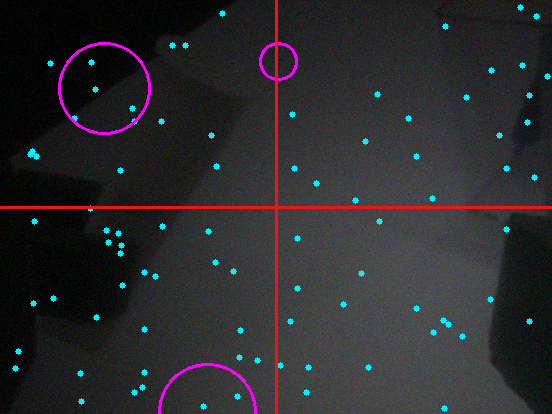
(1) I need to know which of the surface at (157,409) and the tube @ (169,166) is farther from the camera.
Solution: The surface at (157,409).
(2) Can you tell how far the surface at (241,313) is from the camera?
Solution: ~30.7 cm.
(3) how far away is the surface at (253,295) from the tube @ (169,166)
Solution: ~16.1 cm.
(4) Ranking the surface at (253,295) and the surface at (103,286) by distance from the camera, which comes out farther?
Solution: The surface at (253,295).
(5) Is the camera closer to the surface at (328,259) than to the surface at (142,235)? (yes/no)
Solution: No.
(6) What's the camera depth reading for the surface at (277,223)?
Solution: ~35.0 cm.
